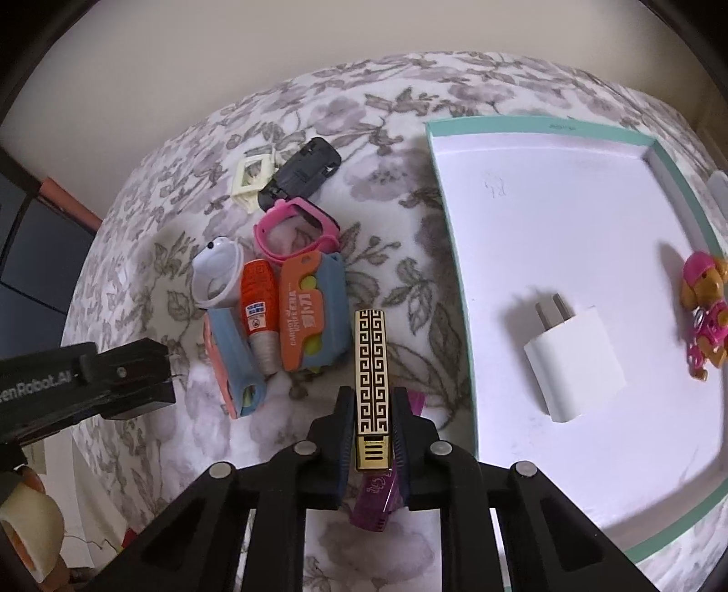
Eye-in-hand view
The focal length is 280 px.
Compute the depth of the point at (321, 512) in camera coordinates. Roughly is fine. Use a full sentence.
The camera sees the point at (321, 512) at a depth of 5in.

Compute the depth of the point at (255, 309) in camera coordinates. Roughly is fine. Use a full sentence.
The camera sees the point at (255, 309) at a depth of 6in.

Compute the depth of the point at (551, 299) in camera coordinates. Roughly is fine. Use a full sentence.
The camera sees the point at (551, 299) at a depth of 5in.

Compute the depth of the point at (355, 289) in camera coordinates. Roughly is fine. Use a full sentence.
The camera sees the point at (355, 289) at a depth of 7in.

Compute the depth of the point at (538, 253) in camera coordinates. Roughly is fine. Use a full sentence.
The camera sees the point at (538, 253) at a depth of 5in.

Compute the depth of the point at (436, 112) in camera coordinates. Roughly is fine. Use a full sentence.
The camera sees the point at (436, 112) at a depth of 8in.

